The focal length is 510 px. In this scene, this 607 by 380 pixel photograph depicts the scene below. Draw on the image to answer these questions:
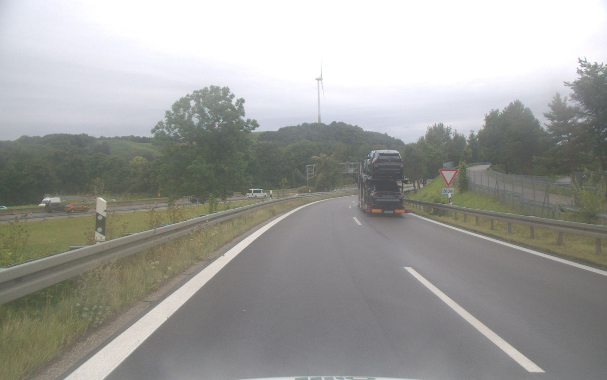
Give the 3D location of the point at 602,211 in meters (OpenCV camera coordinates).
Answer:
(10.07, 0.80, 17.50)

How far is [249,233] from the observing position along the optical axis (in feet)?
56.1

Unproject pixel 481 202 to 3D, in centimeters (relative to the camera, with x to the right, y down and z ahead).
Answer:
(1244, 104, 3666)

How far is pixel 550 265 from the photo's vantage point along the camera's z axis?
11.3 m

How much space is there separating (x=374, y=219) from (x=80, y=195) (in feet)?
71.8

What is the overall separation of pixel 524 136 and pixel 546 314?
6586cm

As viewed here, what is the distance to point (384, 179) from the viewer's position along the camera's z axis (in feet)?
94.5

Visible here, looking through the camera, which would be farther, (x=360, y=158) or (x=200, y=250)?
(x=360, y=158)

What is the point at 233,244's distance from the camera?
545 inches

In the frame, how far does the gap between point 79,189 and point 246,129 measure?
146 ft

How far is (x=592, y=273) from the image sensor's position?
33.0 feet

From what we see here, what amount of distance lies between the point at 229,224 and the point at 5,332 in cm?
1234

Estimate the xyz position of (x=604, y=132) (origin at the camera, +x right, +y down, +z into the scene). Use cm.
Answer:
(2310, -407, 3983)

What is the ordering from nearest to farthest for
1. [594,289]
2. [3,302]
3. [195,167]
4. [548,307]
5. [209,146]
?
[3,302], [548,307], [594,289], [195,167], [209,146]

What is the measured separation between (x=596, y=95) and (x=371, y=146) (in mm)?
18839

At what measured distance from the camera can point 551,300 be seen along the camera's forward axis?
7497mm

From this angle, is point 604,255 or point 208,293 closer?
point 208,293

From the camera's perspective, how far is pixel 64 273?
5.79 meters

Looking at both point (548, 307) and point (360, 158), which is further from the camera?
point (360, 158)

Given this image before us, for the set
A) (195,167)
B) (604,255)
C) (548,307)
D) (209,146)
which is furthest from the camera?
(209,146)

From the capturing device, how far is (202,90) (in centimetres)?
5194

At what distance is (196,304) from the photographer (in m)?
6.73

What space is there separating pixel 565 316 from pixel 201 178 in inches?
1788
